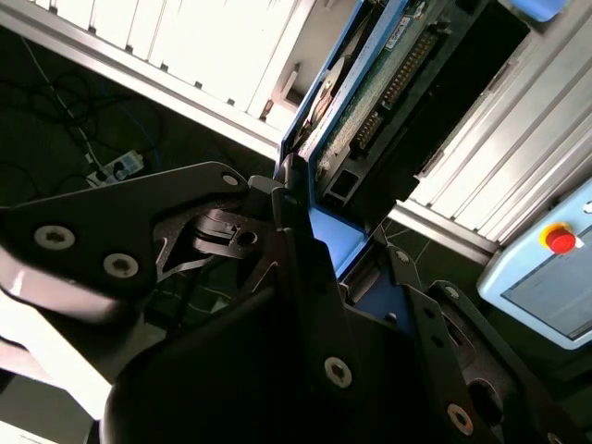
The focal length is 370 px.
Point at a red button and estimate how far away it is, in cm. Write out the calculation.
Pixel: (560, 240)
Edges: (551, 231), (570, 250)
Apparent size = √((570 - 551)² + (250 - 231)²) = 27 px
Actual size ≈ 3.1 cm
Distance = focal length × actual size / apparent size = 370 × 3.1 / 27 = 42.5 cm
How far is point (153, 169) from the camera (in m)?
1.362
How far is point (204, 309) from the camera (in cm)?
168.6
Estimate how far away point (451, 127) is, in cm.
11.6
